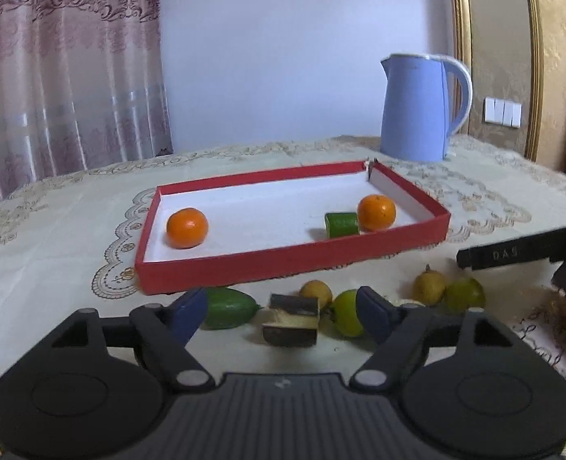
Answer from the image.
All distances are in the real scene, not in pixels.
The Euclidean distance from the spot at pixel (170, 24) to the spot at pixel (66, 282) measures 1.26 meters.
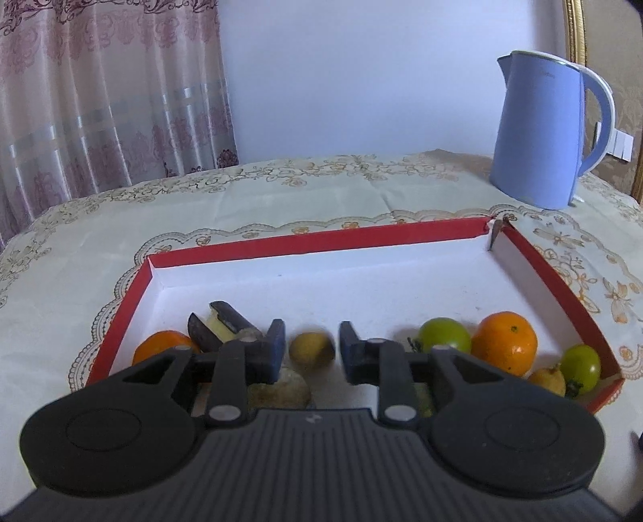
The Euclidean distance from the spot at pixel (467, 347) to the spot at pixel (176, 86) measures 1.13 meters.
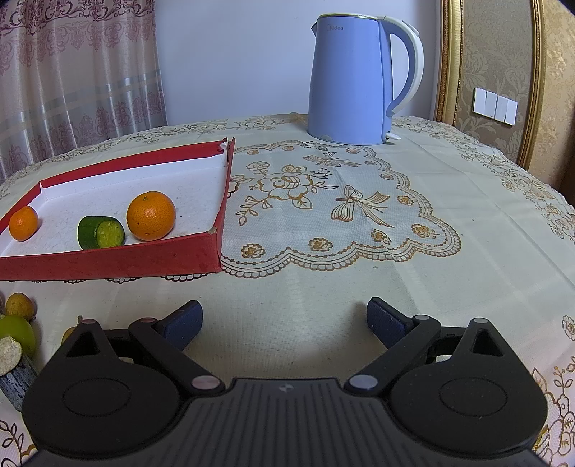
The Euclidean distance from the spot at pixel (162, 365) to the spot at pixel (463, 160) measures 0.50 meters.
